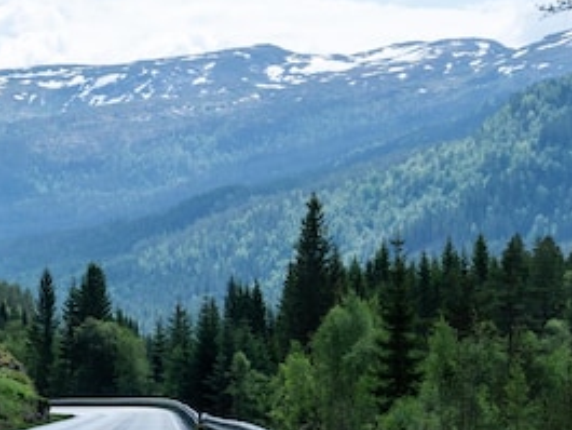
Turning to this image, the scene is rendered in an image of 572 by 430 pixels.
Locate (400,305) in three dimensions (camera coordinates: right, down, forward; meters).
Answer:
(6.69, 5.33, 63.91)

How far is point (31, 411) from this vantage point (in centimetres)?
5471

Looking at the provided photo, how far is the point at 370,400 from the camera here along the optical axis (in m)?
62.7

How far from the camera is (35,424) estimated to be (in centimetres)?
5070

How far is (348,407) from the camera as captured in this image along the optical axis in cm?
5942

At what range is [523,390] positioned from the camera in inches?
1728

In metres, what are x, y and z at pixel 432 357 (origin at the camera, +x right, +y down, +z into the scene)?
(8.29, 8.08, 61.71)

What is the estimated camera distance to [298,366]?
73.4m

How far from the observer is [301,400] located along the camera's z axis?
7078cm

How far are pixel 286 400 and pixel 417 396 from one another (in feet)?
51.6

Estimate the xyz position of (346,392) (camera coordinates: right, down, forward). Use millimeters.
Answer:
(3438, 10139, 62120)

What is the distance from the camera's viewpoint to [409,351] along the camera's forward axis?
6586 cm

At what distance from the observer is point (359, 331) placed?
71496mm
